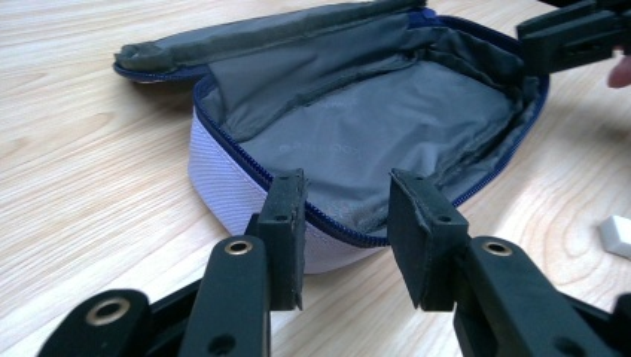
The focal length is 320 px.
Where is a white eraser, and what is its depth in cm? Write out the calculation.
Location: (612, 243)
Edges: (615, 216), (615, 253)
Apparent span = 253 - 216 = 37 px
Actual span: about 1.9 cm
Depth = focal length * actual span / apparent span = 320 * 1.9 / 37 = 16.4 cm
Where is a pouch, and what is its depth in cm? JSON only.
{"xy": [348, 91], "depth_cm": 21.8}
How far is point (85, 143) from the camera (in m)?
0.172
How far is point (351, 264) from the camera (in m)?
0.141
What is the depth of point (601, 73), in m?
0.293
